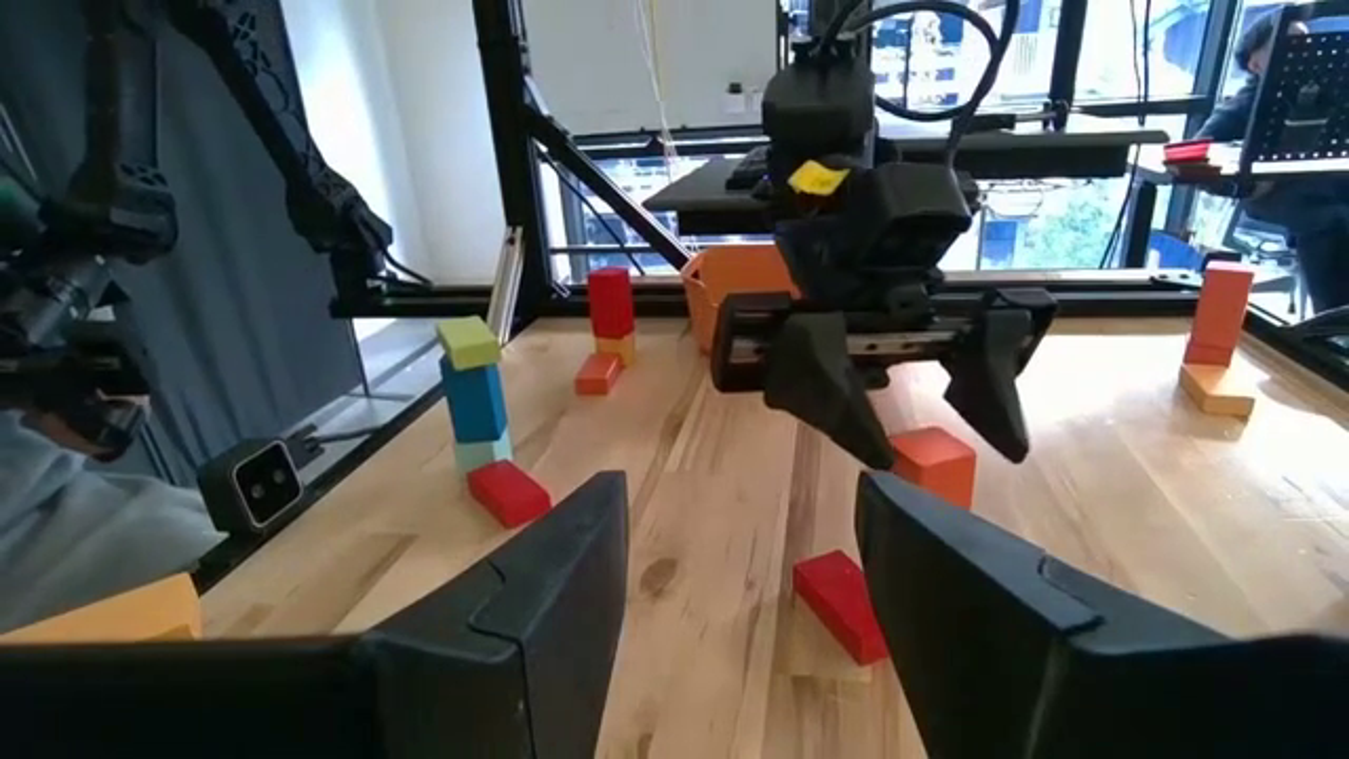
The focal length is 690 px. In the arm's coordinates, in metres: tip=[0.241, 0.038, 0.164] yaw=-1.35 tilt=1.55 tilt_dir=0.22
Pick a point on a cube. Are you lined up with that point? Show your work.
Cube: pixel (932, 464)
Where the gripper would land, going straight down: below the image
Offset right in the image ≈ 0.090 m
Offset up in the image ≈ 0.167 m
Image right, in the arm's axes = (cos(yaw), sin(yaw)) = (cos(-1.35), sin(-1.35)) = (0.219, -0.976)
Image up, in the arm's axes = (-sin(yaw), cos(yaw)) = (0.976, 0.219)
Move = offset right × image right + offset up × image up = 0.090 × (0.219, -0.976) + 0.167 × (0.976, 0.219) = (0.183, -0.051) m
New position = tip + move = (0.241, 0.038) + (0.183, -0.051) = (0.424, -0.013) m
Distance to move = √(0.183² + (-0.051)²) = 0.190 m
Lined up (within 0.02 m)? 0.190 ≥ 0.02, so no
